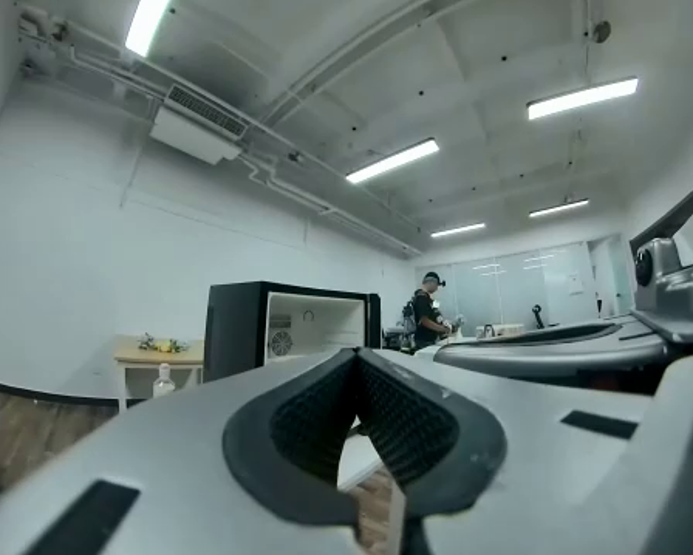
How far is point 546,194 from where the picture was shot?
4036 mm

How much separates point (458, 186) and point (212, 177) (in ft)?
14.303

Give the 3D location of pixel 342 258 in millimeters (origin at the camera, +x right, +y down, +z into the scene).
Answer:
(-72, -338, 4260)

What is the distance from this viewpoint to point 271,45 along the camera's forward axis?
140.0cm

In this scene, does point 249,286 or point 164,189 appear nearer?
point 249,286

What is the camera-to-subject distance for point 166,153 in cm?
202.4

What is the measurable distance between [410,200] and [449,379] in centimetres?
528.1

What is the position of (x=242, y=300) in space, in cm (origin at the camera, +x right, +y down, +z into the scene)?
(-24.9, 6.0, 53.6)

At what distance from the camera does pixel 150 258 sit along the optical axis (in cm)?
198.8

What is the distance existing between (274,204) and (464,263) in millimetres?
4413

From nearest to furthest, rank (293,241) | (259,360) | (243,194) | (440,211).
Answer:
(259,360), (243,194), (293,241), (440,211)

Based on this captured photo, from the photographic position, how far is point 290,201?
3.418m

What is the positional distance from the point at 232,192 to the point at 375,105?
84.21 inches

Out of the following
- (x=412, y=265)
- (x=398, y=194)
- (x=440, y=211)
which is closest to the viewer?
(x=398, y=194)

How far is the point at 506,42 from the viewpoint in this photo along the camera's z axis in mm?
1288

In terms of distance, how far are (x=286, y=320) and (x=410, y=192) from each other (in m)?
4.470

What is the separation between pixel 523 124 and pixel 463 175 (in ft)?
4.869

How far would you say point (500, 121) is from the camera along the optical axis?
238.7cm

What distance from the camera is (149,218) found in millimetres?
1959

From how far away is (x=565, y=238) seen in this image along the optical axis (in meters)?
3.931

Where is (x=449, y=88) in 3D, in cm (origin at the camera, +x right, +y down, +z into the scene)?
(120.6, -212.7, 199.6)

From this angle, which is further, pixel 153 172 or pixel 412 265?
pixel 412 265

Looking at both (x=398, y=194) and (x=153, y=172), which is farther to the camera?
(x=398, y=194)
